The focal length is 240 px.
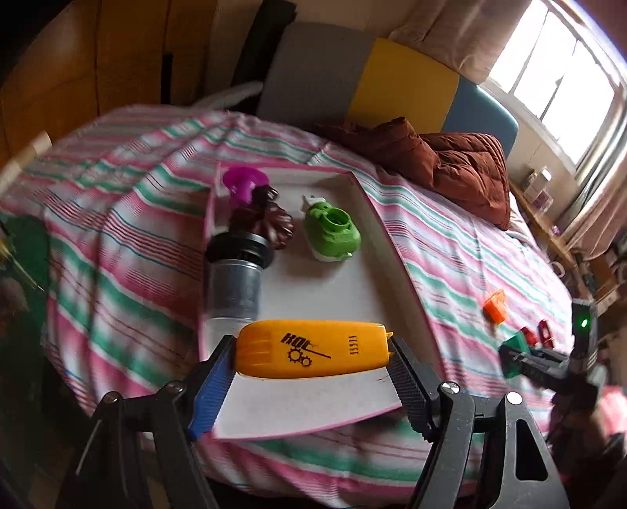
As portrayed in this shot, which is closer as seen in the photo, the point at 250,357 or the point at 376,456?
the point at 250,357

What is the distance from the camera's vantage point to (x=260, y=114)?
865 mm

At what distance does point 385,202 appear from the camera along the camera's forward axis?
367 mm

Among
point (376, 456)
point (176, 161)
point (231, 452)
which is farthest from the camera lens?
point (176, 161)

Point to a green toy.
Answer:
(333, 233)

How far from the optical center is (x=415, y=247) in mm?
304

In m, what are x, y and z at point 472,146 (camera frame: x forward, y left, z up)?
(0.531, -0.486, 0.384)

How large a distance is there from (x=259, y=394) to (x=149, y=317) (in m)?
0.113

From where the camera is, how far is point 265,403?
158 mm

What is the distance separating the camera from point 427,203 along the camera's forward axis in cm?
40.3

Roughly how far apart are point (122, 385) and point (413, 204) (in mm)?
449

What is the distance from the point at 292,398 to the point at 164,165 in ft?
1.118

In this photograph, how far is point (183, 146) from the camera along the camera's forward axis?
31.4cm

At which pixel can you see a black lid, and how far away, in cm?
[239,248], 17.3 cm

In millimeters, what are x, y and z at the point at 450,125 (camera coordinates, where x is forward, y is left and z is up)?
(728, -570, 607)

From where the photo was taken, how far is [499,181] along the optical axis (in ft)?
1.562

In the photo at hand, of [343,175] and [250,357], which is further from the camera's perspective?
[343,175]

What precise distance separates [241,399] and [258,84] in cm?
107.6

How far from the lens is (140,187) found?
0.241 m
